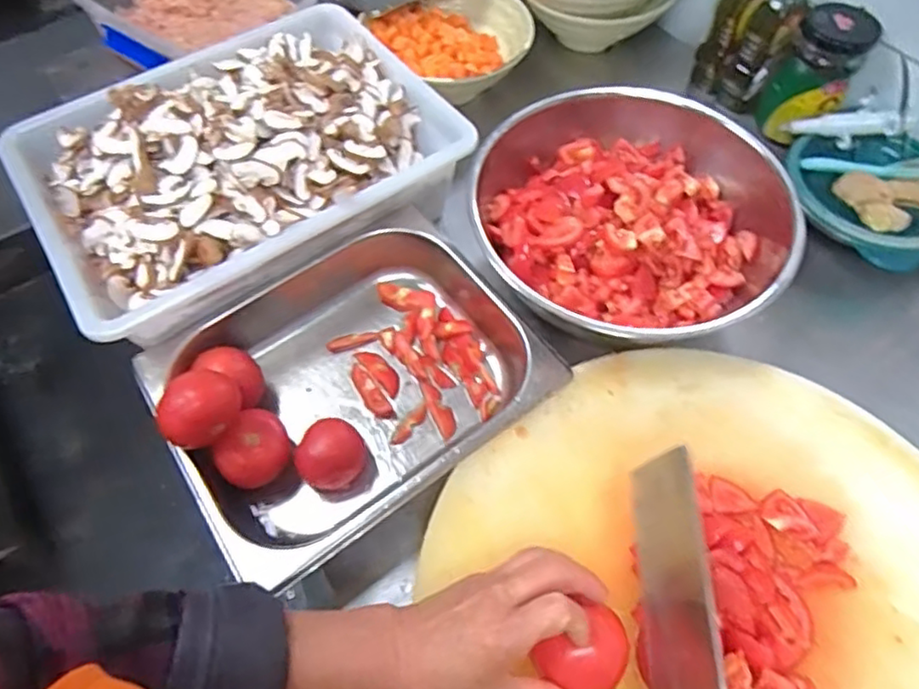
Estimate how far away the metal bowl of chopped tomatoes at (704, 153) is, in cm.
66.4
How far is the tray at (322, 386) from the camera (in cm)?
61.6
